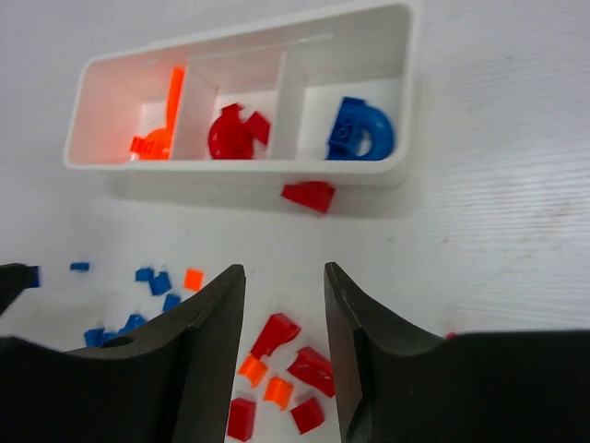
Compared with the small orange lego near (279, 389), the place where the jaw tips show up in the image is higher.
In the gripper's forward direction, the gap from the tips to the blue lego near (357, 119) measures 12 cm.
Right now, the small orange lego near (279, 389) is 14 cm from the gripper tips.
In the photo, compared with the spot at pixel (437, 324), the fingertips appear higher.
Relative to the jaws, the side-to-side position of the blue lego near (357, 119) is 4 cm right.
